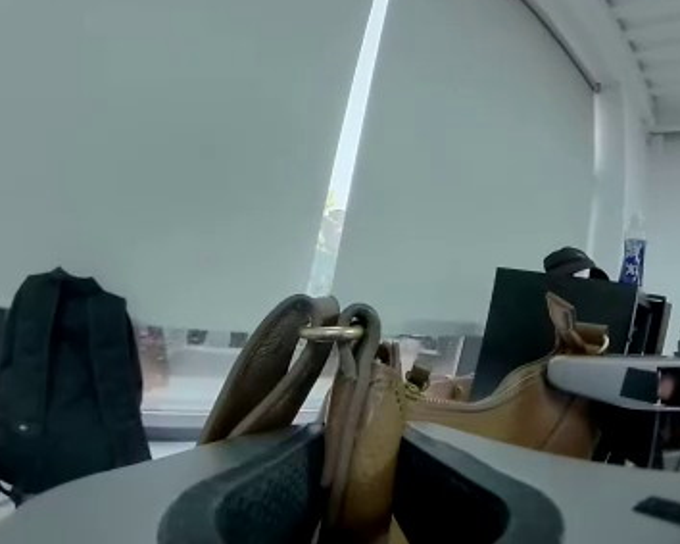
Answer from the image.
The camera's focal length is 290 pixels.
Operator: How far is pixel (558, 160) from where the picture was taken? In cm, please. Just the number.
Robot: 125.9
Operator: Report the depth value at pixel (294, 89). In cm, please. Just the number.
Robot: 68.8
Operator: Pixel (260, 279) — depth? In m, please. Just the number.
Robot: 0.735
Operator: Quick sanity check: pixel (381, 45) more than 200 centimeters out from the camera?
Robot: No
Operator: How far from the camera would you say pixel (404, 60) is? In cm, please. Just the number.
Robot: 79.6
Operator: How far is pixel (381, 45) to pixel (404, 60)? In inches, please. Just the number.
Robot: 3.6
